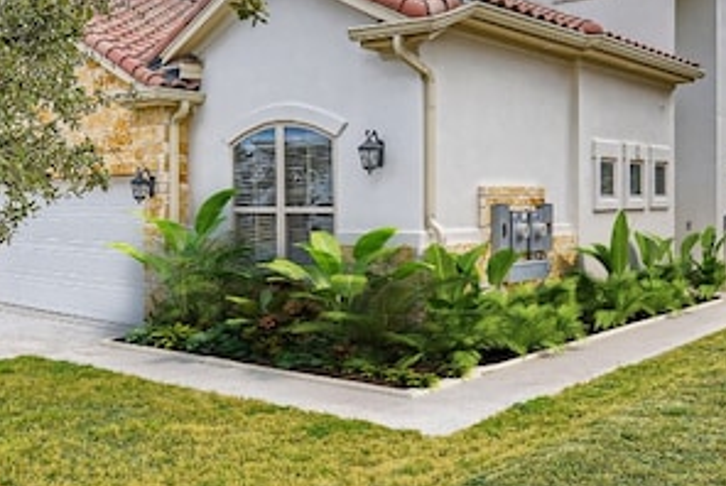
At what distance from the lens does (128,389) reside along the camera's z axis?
8346 mm

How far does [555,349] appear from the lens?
10.2 m

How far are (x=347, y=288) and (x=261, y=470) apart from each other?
3.20 metres

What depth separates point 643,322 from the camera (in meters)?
12.5

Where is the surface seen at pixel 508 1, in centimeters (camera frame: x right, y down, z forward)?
(204, -341, 1106)

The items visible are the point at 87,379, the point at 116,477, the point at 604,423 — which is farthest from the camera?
the point at 87,379

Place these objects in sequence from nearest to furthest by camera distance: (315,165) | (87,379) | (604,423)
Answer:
(604,423) → (87,379) → (315,165)

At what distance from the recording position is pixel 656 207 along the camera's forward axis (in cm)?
1502

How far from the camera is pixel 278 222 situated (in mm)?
11014

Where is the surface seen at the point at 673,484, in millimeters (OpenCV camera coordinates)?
(2012, 1562, 5363)

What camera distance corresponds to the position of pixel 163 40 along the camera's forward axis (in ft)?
39.4

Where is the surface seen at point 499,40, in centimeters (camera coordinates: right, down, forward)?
(181, -272, 1056)

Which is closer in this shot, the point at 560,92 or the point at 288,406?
the point at 288,406

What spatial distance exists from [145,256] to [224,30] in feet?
11.4

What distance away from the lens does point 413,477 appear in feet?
18.6

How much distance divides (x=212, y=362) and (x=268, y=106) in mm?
3569

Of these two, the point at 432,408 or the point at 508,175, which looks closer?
the point at 432,408

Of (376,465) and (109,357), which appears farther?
(109,357)

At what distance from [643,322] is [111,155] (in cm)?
881

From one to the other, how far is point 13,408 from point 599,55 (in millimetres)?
9711

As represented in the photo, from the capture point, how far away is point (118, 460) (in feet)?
19.9

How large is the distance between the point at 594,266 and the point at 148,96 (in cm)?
748

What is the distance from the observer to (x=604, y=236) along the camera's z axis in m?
13.3
